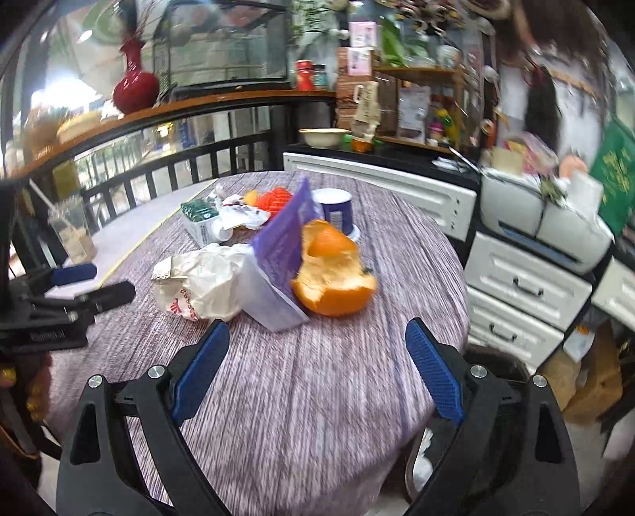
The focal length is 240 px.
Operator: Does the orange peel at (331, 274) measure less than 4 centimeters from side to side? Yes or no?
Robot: no
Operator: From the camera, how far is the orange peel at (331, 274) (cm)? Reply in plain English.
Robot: Maybe 22.5 centimeters.
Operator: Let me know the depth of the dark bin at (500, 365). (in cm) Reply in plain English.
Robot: Close to 33.0 centimeters.
